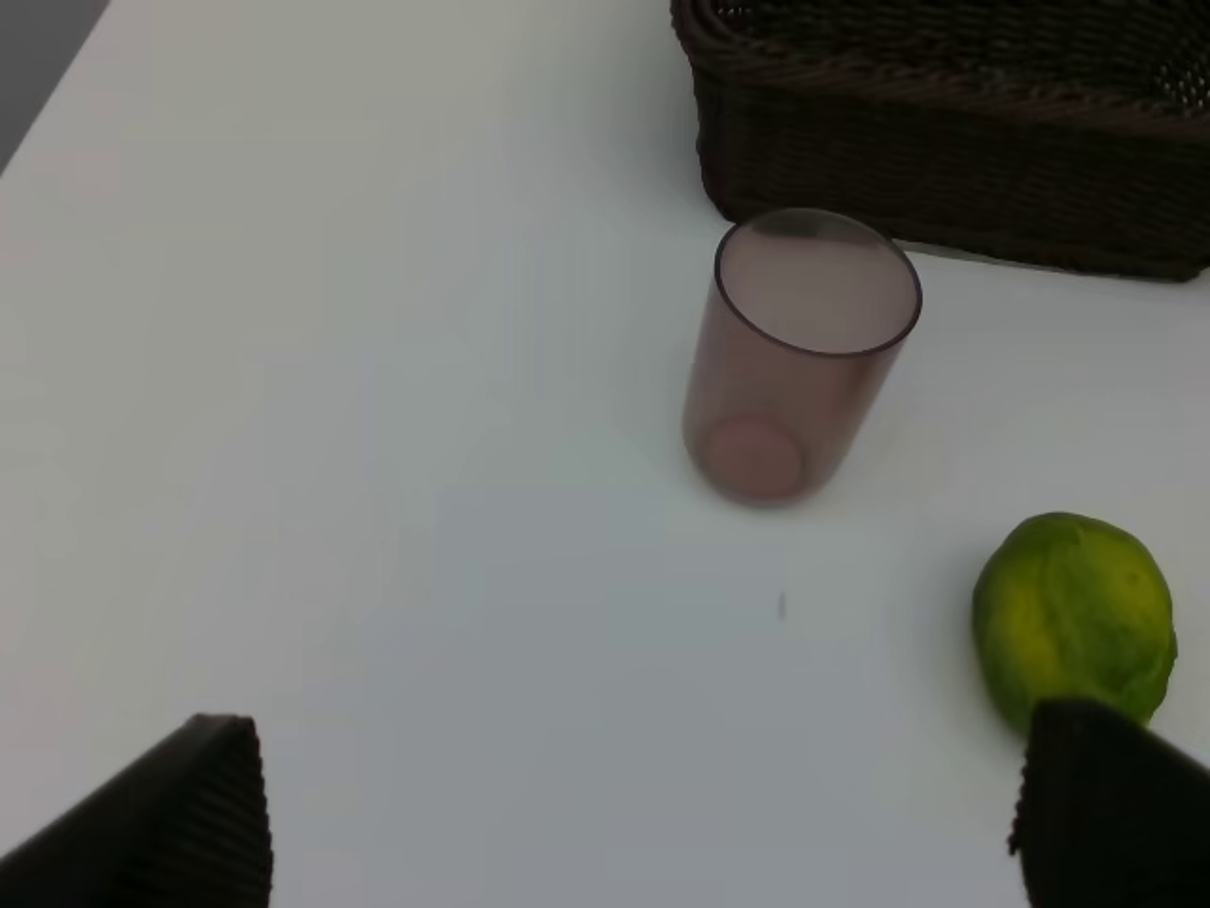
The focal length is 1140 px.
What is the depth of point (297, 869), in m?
0.341
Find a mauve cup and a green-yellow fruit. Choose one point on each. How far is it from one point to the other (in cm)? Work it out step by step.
Mauve cup: at (795, 358), depth ≈ 35.5 cm
Green-yellow fruit: at (1074, 617), depth ≈ 36.0 cm
Gap in the image plane ≈ 11.9 cm
Depth gap = 36.0 − 35.5 = 0.5 cm
Distance = √(gap in the image plane² + depth gap²) = √(11.9² + 0.5²) = 11.9 cm
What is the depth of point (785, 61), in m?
0.445
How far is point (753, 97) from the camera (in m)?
0.459
